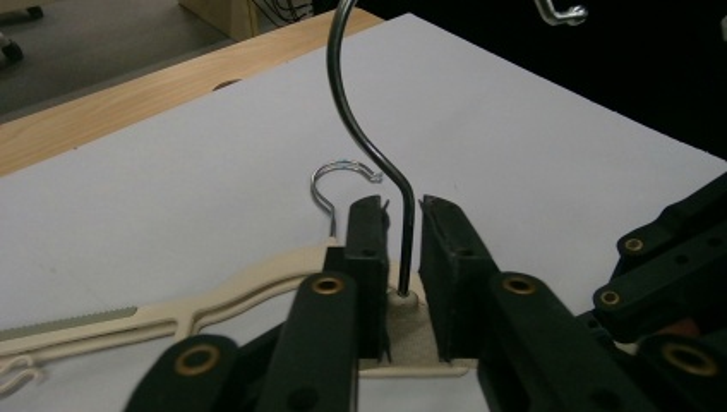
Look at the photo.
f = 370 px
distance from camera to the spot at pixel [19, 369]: 178 mm
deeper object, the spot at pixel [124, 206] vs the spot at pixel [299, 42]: The spot at pixel [299, 42]
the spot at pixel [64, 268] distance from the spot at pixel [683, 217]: 300 mm
